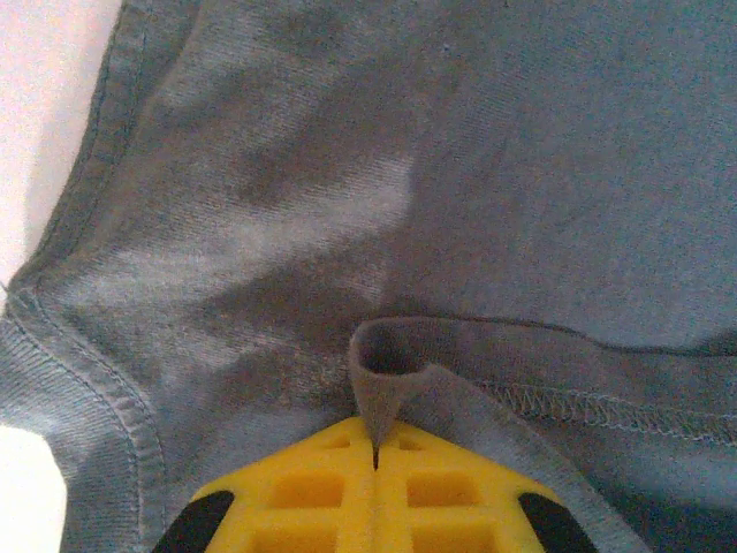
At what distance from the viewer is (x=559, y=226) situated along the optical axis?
0.10 m

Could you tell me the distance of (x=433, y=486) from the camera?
0.07m

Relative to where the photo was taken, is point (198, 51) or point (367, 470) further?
point (198, 51)

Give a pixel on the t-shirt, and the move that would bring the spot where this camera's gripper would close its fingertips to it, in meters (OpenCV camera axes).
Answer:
[386, 363], offset (0.003, -0.015, 0.012)

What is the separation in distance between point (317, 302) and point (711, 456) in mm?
96

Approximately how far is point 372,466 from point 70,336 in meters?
0.08

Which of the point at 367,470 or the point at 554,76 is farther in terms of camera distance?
the point at 554,76

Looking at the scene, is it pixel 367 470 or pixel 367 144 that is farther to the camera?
pixel 367 144

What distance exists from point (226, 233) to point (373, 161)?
0.04 m

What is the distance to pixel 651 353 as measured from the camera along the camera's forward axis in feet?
0.35

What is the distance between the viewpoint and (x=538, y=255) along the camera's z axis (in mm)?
104

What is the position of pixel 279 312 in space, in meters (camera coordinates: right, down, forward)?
(-0.020, 0.008, 0.106)

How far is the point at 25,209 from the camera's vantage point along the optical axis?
108 millimetres

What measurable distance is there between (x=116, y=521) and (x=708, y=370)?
14.7cm

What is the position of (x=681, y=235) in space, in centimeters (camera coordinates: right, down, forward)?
(7.1, -1.0, 10.2)

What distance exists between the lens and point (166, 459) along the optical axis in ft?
0.36

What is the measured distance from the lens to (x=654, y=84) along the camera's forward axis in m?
0.10

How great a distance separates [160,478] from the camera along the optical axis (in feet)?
0.36
